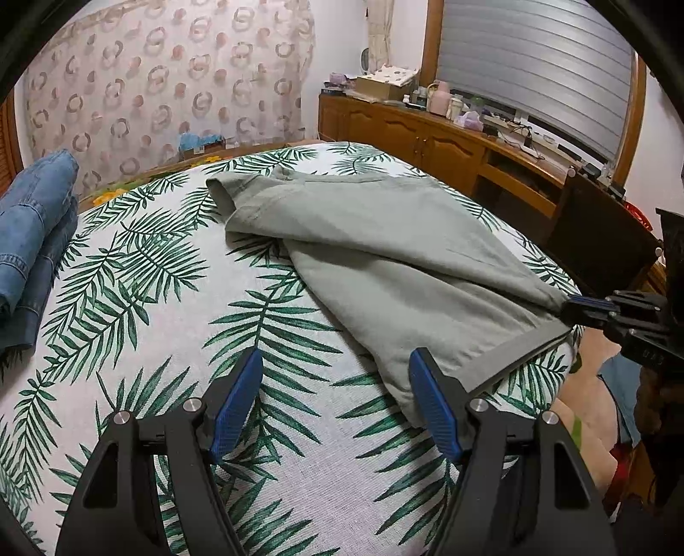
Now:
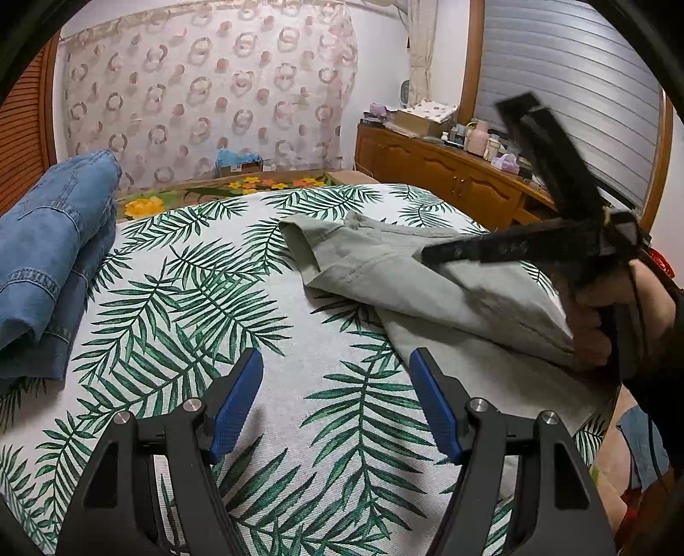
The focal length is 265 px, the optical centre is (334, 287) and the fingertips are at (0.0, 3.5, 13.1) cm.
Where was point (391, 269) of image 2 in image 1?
[294, 201]
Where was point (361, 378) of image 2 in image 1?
[262, 303]
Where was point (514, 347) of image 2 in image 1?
[441, 271]
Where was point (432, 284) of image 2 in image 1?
[334, 211]
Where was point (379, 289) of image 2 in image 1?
[282, 221]
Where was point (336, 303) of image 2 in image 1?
[251, 243]
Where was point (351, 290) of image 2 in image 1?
[258, 226]
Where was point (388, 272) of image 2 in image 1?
[290, 205]
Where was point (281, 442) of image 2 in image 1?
[185, 361]
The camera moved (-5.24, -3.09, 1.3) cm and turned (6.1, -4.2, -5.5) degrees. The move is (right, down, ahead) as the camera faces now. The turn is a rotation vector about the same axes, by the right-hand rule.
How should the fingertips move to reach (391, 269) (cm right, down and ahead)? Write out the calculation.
Same point in image 1: (294, 201)
Lens distortion: small
Without the rotation = (294, 201) rotated by (-6.1, 4.2, 5.5) degrees = (321, 229)
Disparity in x = 321 − 391 = -70 px
Pixels from centre = 321 − 334 = -13 px
Depth = (focal length × move right − pixels from centre × move ahead) ÷ disparity = (265 × (-5.24) − (-13) × 1.3) ÷ (-70) = (-1388.6 − (-16.9)) ÷ (-70) = -1371.7 ÷ (-70) = 19.6 cm
Right of the camera = (x − centre x) × depth ÷ focal length = (391 − 334) × 19.6 ÷ 265 = 4.2 cm
Down from the camera = (y − centre y) × depth ÷ focal length = (269 − 287) × 19.6 ÷ 265 = -1.3 cm
From the fingertips = (right, down, depth) − fingertips = (4.2, -1.3, 19.6) − (0.0, 3.5, 13.1) = (4.2, -4.8, 6.5) cm
Between the fingers? no
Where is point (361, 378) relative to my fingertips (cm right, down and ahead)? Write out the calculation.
Same point in image 1: (262, 303)
Lens distortion: small
Without the rotation = (262, 303) rotated by (-6.1, 4.2, 5.5) degrees = (279, 325)
Disparity in x = 279 − 361 = -82 px
Pixels from centre = 279 − 334 = -55 px
Depth = (focal length × move right − pixels from centre × move ahead) ÷ disparity = (265 × (-5.24) − (-55) × 1.3) ÷ (-82) = (-1388.6 − (-71.5)) ÷ (-82) = -1317.1 ÷ (-82) = 16.1 cm
Right of the camera ≈ 1.7 cm
Down from the camera ≈ 5.8 cm
From the fingertips = (right, down, depth) − fingertips = (1.7, 5.8, 16.1) − (0.0, 3.5, 13.1) = (1.7, 2.3, 3.0) cm
Between the fingers? no
